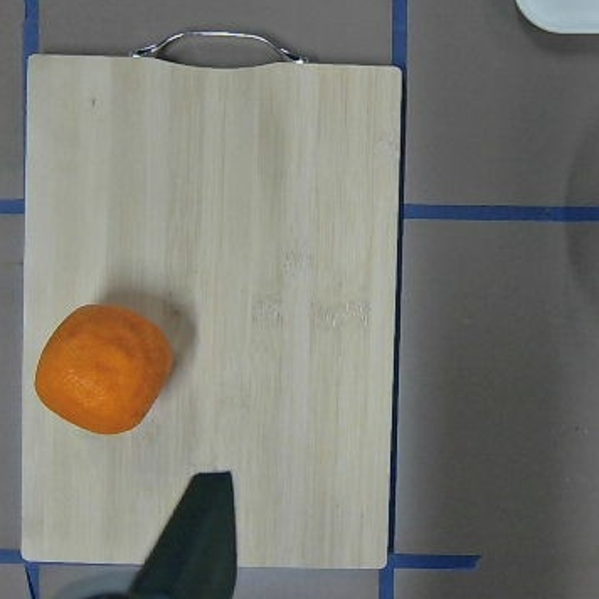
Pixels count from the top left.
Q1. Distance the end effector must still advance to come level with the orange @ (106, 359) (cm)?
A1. 28.0 cm more.

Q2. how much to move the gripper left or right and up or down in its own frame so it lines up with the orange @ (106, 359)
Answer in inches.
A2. Go 7.3 in left and 2.3 in down.

